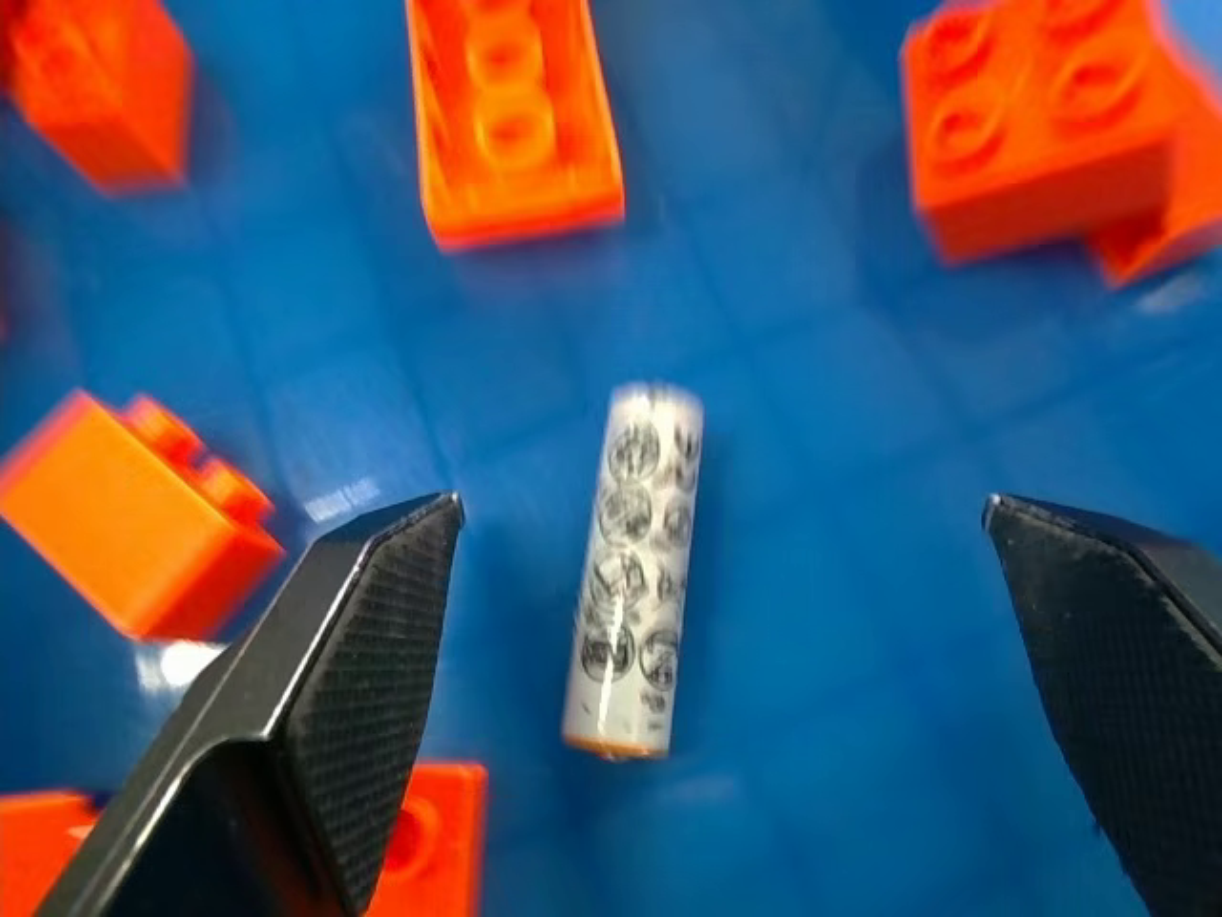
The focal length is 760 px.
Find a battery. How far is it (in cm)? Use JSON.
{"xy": [634, 566], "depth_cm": 10.2}
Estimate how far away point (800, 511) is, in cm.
11.7
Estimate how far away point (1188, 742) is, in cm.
6.5
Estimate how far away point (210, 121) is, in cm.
14.6
